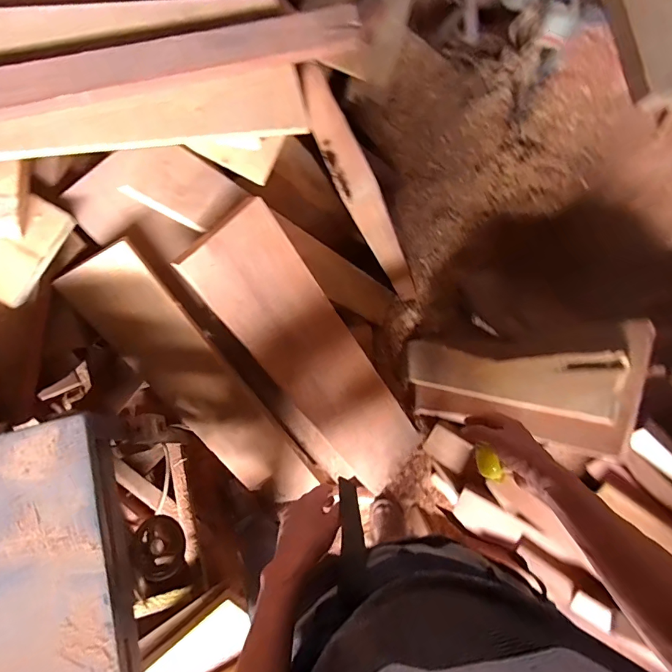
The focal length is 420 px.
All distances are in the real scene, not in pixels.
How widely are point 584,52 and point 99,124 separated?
4.294ft

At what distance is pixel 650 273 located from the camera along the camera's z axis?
1215 mm

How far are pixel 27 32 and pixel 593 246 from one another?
1.418 metres

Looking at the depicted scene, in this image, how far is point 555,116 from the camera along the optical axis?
4.357 ft

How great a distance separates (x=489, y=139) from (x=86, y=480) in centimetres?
152.8

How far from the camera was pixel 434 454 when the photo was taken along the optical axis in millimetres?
1277

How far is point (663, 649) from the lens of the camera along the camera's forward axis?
411mm

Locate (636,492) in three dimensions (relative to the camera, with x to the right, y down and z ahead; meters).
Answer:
(0.620, 0.330, 0.925)

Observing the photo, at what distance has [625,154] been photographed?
1.293m

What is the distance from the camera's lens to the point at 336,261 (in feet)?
3.863

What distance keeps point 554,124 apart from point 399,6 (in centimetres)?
62.7

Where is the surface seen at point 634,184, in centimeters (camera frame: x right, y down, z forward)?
(83.0, -42.5, 127.1)

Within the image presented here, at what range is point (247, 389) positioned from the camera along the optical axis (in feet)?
3.385

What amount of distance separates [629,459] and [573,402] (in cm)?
16.1

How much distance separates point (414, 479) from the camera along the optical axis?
4.335 feet

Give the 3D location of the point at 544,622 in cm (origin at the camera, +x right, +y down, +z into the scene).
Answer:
(17.7, 24.8, 37.2)

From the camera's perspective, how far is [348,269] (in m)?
1.235

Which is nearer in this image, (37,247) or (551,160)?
(37,247)

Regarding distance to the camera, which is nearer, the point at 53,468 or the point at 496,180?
the point at 53,468

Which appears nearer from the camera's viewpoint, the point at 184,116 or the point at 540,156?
the point at 184,116

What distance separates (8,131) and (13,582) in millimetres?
709

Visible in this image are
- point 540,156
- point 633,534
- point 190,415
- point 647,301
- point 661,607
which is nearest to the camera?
point 661,607

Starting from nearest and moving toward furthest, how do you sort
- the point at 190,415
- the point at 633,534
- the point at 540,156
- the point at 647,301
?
1. the point at 633,534
2. the point at 190,415
3. the point at 647,301
4. the point at 540,156
